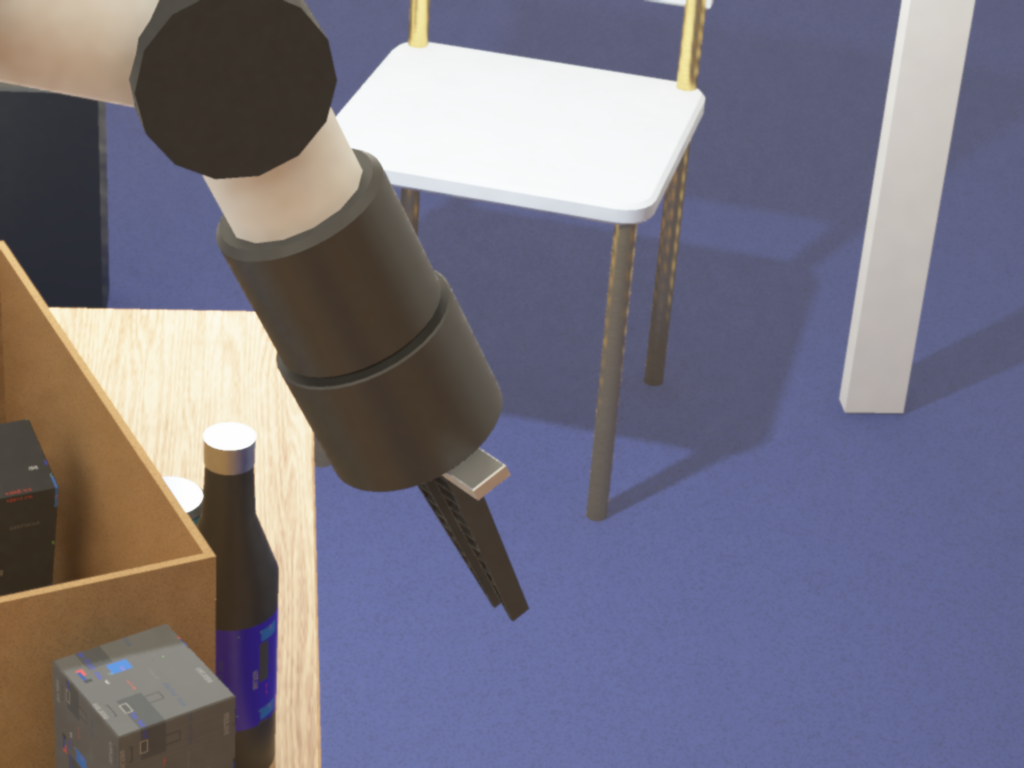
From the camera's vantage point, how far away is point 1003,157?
165.36 inches

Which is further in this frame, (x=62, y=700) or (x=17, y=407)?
(x=17, y=407)

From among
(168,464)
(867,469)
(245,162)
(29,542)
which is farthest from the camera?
(867,469)

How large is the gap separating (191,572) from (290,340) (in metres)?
0.39

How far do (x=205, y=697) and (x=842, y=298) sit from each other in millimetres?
2603

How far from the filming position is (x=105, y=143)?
3385mm

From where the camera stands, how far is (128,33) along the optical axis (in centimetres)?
81.0

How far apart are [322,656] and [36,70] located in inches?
79.22

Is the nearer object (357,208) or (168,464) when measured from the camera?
(357,208)

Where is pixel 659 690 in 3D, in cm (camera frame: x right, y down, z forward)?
(17.4, 36.1, 276.0)

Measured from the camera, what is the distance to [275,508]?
1.71 m

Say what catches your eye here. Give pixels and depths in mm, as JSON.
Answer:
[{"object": "bottle", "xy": [242, 590], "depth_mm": 1368}]

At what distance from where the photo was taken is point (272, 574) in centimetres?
138.3

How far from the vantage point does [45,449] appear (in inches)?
60.33

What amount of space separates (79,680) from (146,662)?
36 mm

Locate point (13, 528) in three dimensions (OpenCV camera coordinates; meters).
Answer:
(-0.303, 0.088, 1.423)

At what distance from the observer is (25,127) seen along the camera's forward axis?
10.607ft

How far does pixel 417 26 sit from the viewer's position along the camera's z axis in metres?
3.22
